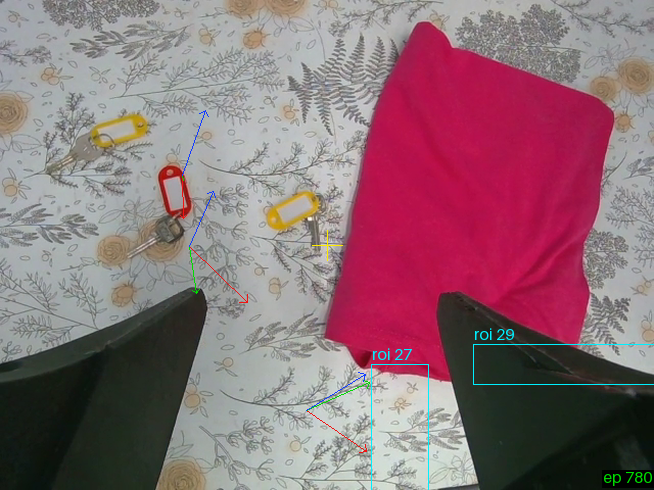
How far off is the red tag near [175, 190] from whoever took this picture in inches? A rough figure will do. 14 inches
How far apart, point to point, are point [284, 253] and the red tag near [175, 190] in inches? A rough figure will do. 4 inches
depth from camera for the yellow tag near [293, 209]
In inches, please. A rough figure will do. 14 inches
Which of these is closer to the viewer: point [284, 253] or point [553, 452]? Point [553, 452]
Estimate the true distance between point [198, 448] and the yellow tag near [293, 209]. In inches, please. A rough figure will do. 8 inches
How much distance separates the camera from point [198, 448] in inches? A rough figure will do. 13 inches
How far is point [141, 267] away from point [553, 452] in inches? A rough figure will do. 13 inches
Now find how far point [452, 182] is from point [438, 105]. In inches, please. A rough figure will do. 3 inches
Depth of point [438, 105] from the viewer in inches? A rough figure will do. 14 inches
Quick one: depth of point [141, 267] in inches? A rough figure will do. 13 inches
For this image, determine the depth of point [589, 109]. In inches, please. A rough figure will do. 15 inches
